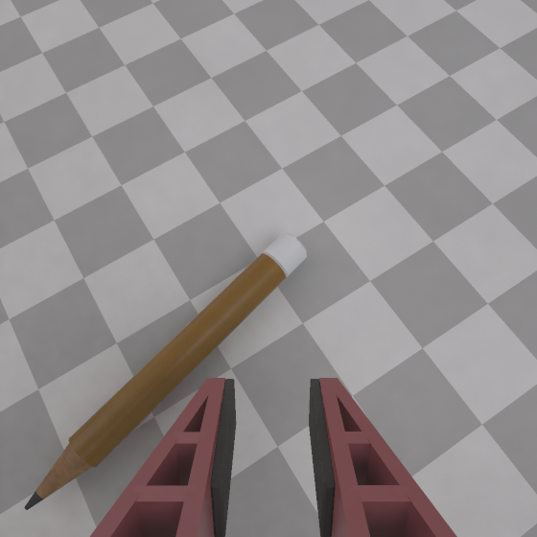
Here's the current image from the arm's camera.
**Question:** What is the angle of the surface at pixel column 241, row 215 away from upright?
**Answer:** About 90 degrees.

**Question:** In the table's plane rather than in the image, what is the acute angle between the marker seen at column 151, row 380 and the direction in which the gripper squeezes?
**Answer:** About 46 degrees.

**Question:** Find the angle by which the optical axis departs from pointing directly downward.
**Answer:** About 23 degrees.

